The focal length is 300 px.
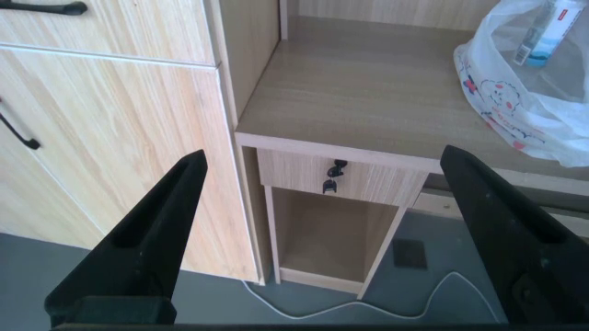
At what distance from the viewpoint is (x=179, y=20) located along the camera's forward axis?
1.203 feet

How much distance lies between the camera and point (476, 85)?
1.685ft

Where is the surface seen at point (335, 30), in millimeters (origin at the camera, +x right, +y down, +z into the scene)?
(99, -341, 715)

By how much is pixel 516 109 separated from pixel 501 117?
0.04 metres

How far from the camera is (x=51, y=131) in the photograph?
1.846 ft

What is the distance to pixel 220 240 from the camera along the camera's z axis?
77.7 centimetres

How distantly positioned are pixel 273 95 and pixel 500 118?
1.240 ft

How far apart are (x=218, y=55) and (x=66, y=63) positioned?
235 mm

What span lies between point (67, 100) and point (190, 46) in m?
0.27

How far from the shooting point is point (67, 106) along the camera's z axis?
506 millimetres

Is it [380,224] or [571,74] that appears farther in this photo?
[380,224]

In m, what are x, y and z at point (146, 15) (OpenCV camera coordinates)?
(-0.181, -0.196, 0.369)

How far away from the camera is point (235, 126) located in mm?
500

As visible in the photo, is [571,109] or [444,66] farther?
[444,66]

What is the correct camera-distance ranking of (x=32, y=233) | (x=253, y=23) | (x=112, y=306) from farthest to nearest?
(x=32, y=233)
(x=253, y=23)
(x=112, y=306)

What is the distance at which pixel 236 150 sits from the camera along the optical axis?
1.750ft

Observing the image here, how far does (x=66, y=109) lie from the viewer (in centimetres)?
51.4
